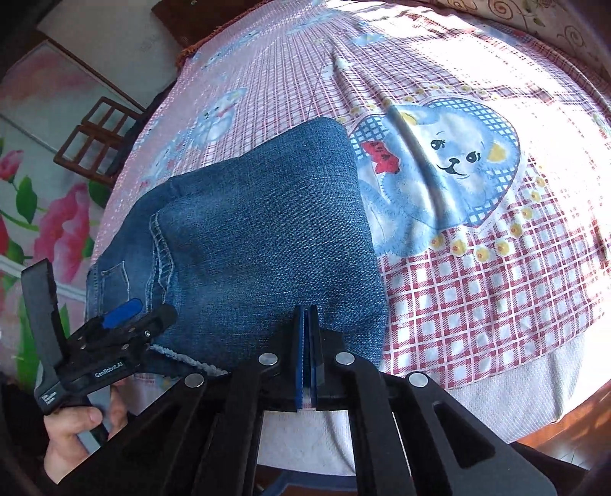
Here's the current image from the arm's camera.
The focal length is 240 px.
### is point (454, 151) behind point (388, 116) depth-wise
Answer yes or no.
no

### please estimate depth for point (363, 169)
16.5 cm

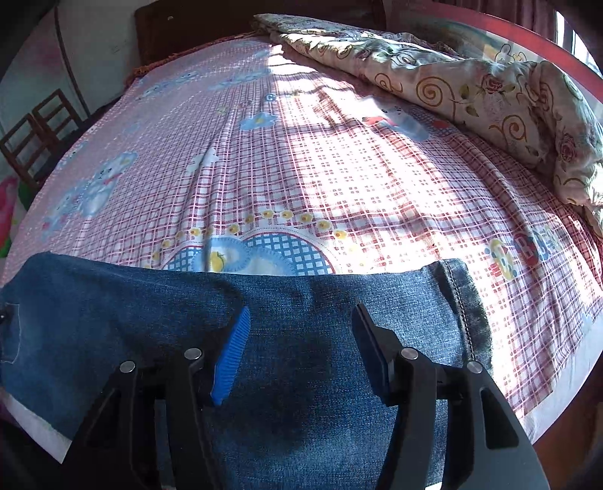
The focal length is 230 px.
### is point (222, 260) behind point (148, 148) depth-wise
Answer yes or no.
no

### please estimate depth for point (347, 294)
14.5 cm

